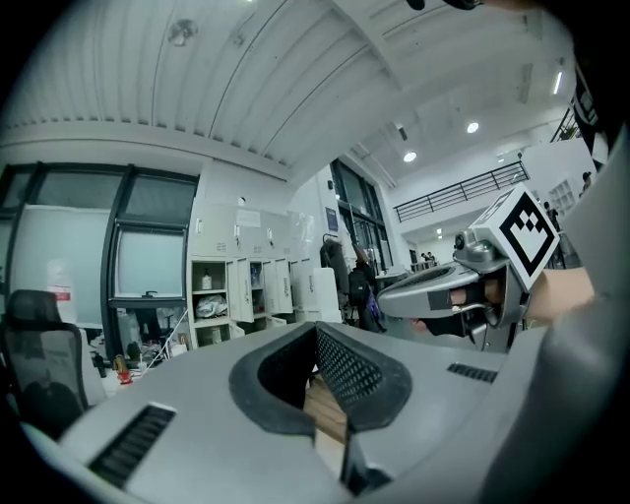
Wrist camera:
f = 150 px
Estimate depth: the spot at (421, 193).
A. 18 ft
B. 33 ft
C. 59 ft
-> A
Estimate depth: the spot at (372, 192).
A. 9 ft
B. 19 ft
-> B
Estimate depth: the spot at (205, 311).
A. 2 ft
B. 3 ft
C. 1 ft
-> B
Estimate depth: the spot at (433, 157).
A. 8 ft
B. 2 ft
C. 4 ft
D. 16 ft
-> D
Estimate depth: the spot at (278, 130). A rough figure will do.
-> 5 ft.
Estimate depth: the spot at (365, 208).
A. 3 ft
B. 16 ft
C. 7 ft
-> B
